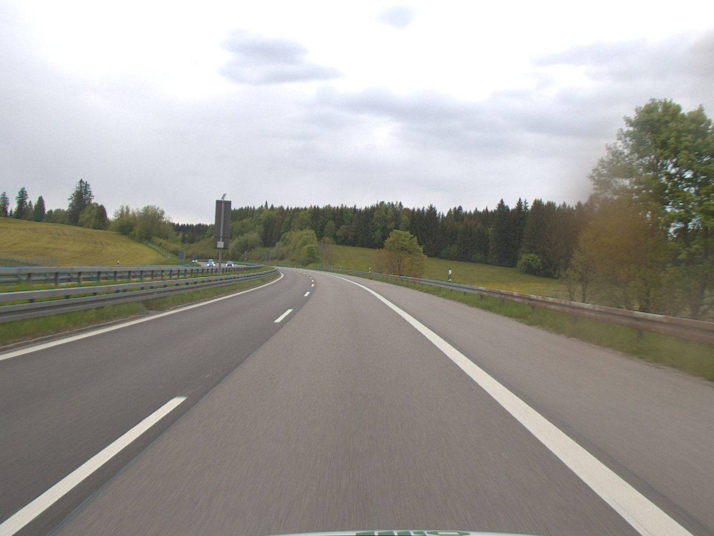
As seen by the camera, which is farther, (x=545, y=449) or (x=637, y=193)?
(x=637, y=193)

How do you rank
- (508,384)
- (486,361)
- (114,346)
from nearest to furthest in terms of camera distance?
(508,384) → (486,361) → (114,346)

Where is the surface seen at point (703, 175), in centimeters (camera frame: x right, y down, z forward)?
(1138, -289, 2342)

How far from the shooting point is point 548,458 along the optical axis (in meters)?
5.78

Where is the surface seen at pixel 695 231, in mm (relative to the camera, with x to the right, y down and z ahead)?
(11523, -1200, 24250)

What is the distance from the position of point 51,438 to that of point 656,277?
22.5 m

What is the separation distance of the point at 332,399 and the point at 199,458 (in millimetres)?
2827

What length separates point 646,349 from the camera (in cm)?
1279

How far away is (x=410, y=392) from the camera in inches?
348

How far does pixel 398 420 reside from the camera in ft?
23.5

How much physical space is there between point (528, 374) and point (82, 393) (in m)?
5.96

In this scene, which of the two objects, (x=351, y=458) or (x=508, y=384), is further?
(x=508, y=384)

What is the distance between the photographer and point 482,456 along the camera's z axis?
19.1 feet

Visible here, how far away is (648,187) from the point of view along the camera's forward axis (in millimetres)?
23441

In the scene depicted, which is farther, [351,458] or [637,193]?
[637,193]

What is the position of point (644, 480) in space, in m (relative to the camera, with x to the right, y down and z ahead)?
(2.07, 1.46, 5.15)

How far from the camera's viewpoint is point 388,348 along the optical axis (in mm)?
13709

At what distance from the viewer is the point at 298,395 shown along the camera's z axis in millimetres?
8572

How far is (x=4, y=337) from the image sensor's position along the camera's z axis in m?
13.4

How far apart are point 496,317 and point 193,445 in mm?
16741

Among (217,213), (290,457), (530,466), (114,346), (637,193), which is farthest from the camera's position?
(217,213)

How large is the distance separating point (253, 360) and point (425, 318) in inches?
403

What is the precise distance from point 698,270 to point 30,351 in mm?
22141
